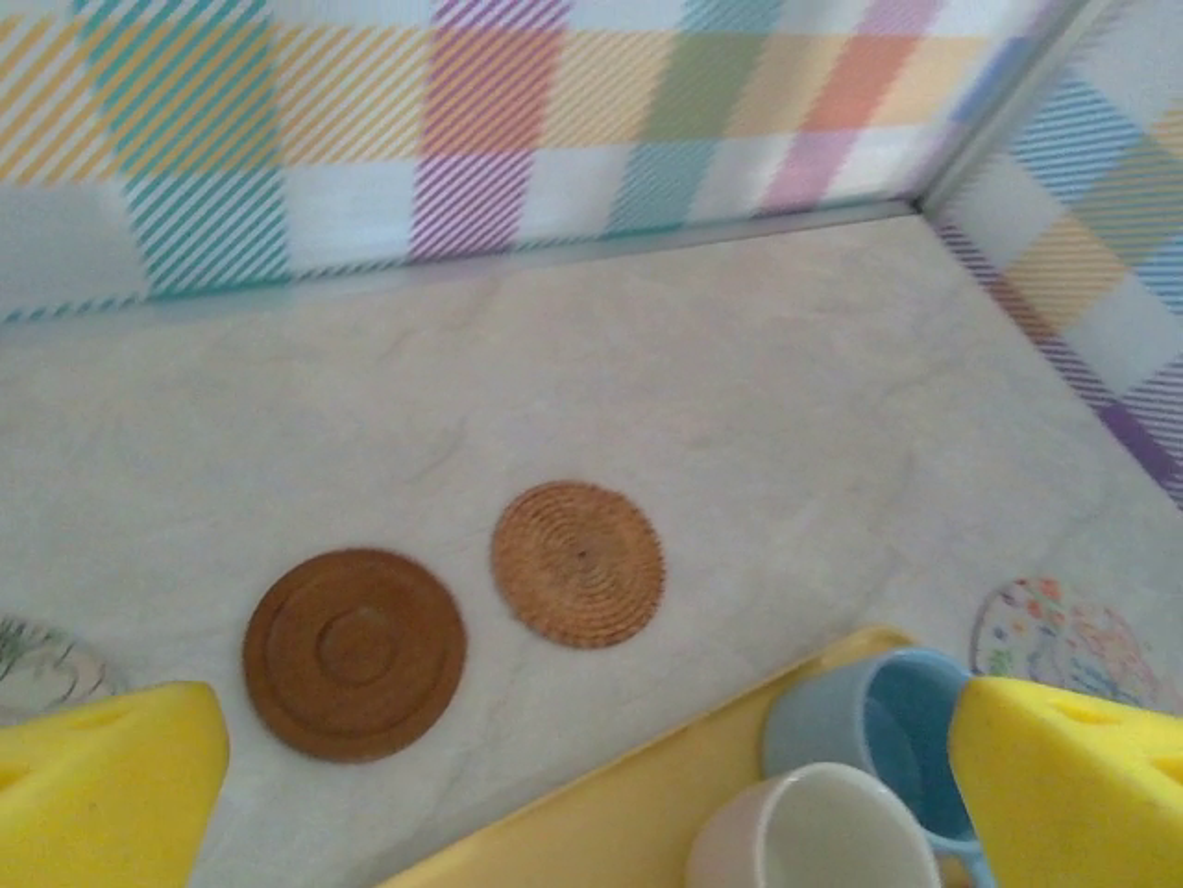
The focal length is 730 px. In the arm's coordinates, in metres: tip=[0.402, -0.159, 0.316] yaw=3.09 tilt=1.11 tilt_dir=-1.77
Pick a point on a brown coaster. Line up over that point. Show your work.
Brown coaster: at (353, 652)
Spot straight below the gripper: below the image
Error right in the image ≈ -0.038 m
Error up in the image ≈ 0.108 m
Image right, in the arm's axes = (cos(yaw), sin(yaw)) = (cos(3.09), sin(3.09)) = (-0.999, 0.052)
Image up, in the arm's axes = (-sin(yaw), cos(yaw)) = (-0.052, -0.999)
Move = error right · image right + error up · image up = -0.038 · (-0.999, 0.052) + 0.108 · (-0.052, -0.999) = (0.032, -0.110) m
New position = tip + move = (0.402, -0.159) + (0.032, -0.110) = (0.434, -0.269) m
Distance to move = √(0.032² + (-0.110)²) = 0.115 m
Already lined up (within 0.02 m)? 0.115 ≥ 0.02, so no
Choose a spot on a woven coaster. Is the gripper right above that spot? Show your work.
Woven coaster: at (577, 563)
Spot straight below the gripper: below the image
Error right in the image ≈ 0.081 m
Error up in the image ≈ 0.174 m
Image right, in the arm's axes = (cos(yaw), sin(yaw)) = (cos(3.09), sin(3.09)) = (-0.999, 0.052)
Image up, in the arm's axes = (-sin(yaw), cos(yaw)) = (-0.052, -0.999)
Move = error right · image right + error up · image up = 0.081 · (-0.999, 0.052) + 0.174 · (-0.052, -0.999) = (-0.090, -0.170) m
New position = tip + move = (0.402, -0.159) + (-0.090, -0.170) = (0.312, -0.329) m
Distance to move = √((-0.090)² + (-0.170)²) = 0.192 m
Lined up (within 0.02 m)? 0.192 ≥ 0.02, so no
